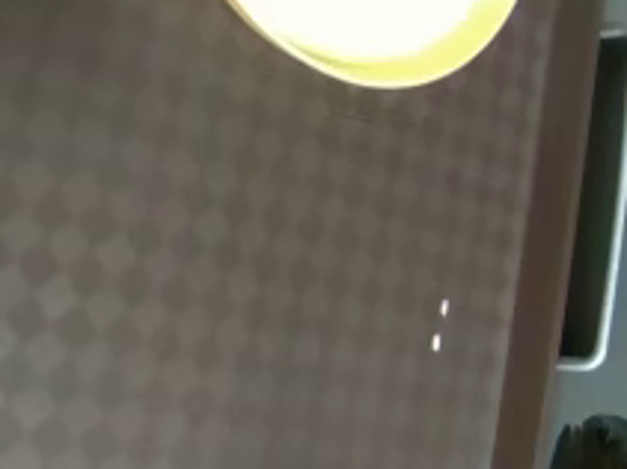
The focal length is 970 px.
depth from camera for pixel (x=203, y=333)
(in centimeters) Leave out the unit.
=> 34
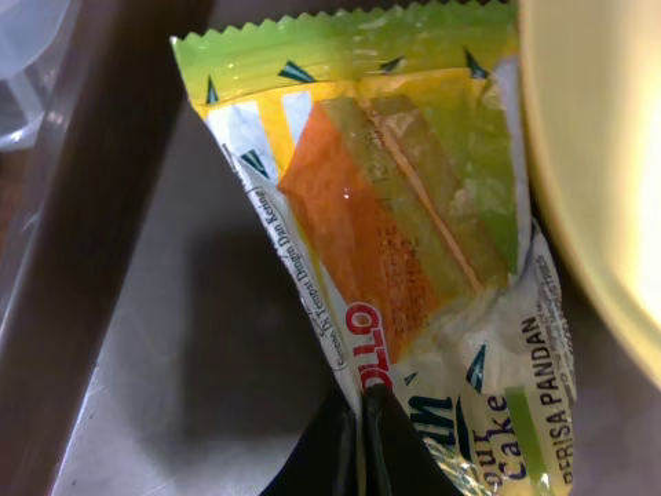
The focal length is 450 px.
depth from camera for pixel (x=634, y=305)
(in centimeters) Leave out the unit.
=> 9
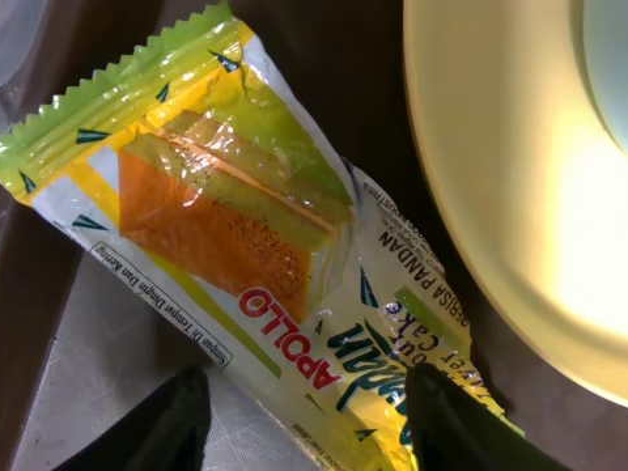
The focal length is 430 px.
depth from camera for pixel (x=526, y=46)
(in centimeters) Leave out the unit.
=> 11
